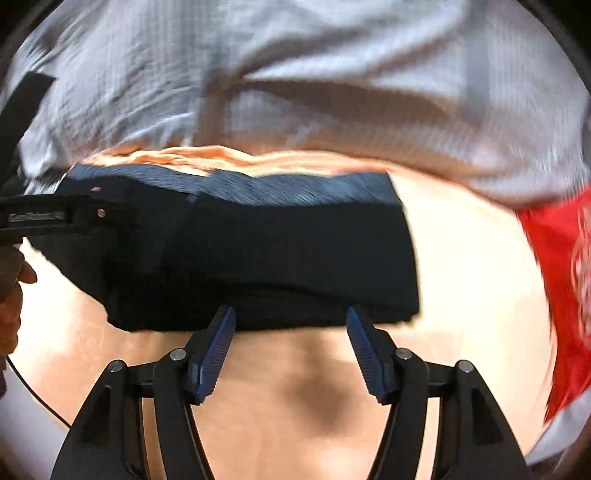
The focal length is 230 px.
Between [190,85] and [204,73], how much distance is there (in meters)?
0.028

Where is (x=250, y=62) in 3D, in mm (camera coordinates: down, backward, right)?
(-238, -208, -52)

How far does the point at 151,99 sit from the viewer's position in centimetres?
24.2

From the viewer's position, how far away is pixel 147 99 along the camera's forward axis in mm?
240

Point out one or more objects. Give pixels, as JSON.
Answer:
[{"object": "red patterned cloth", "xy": [554, 277]}, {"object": "folded pants", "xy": [259, 251]}]

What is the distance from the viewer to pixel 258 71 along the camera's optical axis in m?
0.217

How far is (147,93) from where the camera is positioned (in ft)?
0.765

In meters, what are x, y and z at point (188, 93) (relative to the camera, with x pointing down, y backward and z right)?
(-0.228, -0.242, -0.149)

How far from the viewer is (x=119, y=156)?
0.304 metres

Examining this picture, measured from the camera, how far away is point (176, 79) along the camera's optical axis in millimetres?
225

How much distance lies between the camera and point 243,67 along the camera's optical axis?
0.700 feet

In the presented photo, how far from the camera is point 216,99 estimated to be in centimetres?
25.5
